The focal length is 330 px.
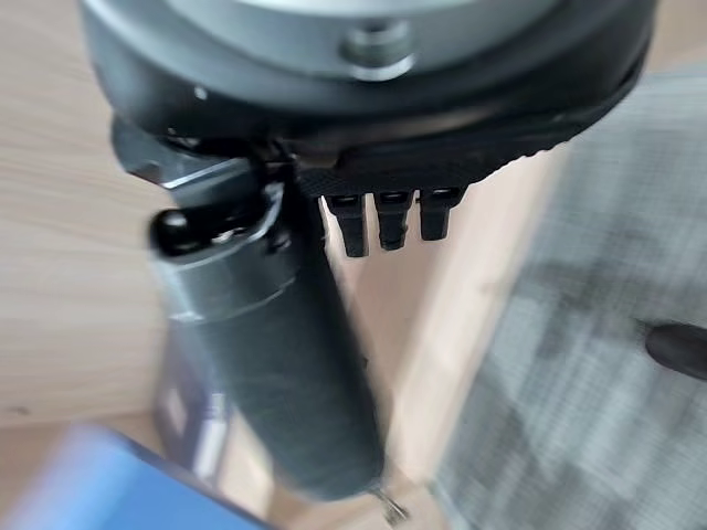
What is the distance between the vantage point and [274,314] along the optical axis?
2.87 inches

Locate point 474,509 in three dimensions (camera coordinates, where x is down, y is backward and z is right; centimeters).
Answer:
(43.7, -62.7, 23.0)

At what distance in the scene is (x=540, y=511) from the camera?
54.9 centimetres

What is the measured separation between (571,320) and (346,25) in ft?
2.056

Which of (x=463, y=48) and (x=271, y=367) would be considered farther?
(x=271, y=367)

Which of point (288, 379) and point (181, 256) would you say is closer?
point (181, 256)

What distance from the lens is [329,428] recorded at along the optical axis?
3.67 inches

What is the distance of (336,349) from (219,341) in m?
0.028

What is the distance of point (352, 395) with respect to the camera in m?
0.092

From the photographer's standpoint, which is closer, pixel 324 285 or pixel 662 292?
pixel 324 285

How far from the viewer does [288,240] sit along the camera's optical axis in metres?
0.067

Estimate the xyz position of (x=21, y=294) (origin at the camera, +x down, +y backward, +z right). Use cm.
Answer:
(2.3, -42.9, -42.5)

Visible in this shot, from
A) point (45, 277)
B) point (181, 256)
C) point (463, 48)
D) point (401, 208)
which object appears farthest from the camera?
point (45, 277)

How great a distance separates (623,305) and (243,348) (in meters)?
0.605

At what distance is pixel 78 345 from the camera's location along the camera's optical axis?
1.603 feet

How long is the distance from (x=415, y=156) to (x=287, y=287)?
3.7 cm

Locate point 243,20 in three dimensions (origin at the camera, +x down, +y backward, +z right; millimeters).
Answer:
(-27, -36, -12)

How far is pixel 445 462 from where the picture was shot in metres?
0.669

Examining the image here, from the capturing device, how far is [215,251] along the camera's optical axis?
2.44 inches

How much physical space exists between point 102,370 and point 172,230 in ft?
1.957

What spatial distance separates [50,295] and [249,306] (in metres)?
0.538

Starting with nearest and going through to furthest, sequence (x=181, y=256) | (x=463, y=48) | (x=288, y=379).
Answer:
(x=463, y=48) → (x=181, y=256) → (x=288, y=379)

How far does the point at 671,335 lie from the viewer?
45.4 centimetres
